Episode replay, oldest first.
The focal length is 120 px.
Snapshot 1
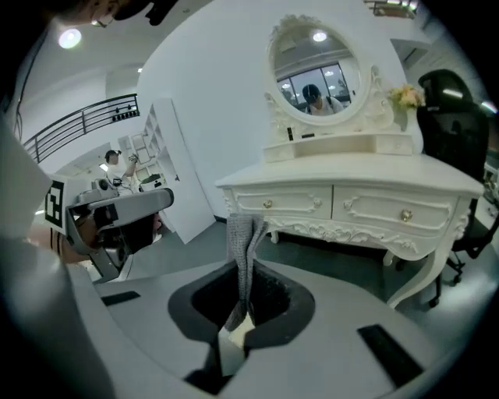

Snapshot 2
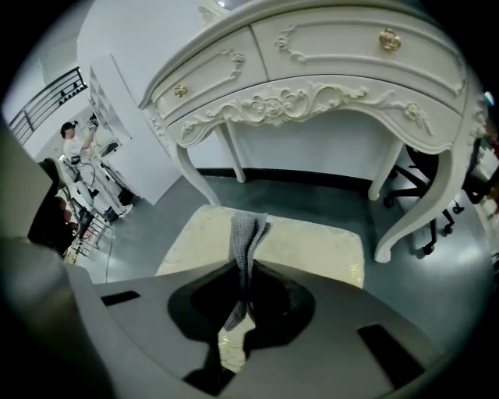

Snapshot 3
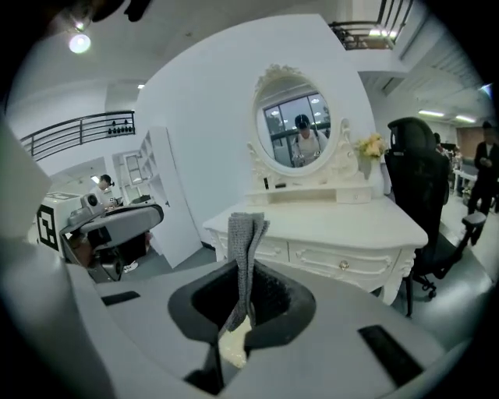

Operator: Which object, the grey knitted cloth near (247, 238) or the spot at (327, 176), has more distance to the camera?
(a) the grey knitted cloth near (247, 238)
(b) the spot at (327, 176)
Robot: (b)
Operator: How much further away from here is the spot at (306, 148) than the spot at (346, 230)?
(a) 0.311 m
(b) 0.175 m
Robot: (a)
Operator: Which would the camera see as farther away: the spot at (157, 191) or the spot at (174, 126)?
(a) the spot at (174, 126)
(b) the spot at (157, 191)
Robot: (b)
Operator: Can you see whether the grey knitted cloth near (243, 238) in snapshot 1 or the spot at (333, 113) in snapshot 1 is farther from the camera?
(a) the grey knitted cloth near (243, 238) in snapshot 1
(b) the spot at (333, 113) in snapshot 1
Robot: (b)
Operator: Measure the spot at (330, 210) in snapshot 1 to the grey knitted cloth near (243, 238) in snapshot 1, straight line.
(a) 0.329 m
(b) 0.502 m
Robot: (a)
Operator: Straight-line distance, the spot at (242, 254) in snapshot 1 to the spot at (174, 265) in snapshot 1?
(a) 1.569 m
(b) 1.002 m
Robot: (a)
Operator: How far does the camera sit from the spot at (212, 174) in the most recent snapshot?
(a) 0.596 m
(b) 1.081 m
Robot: (b)
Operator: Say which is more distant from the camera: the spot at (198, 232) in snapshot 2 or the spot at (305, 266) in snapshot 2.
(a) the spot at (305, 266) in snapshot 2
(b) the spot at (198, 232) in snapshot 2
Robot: (b)
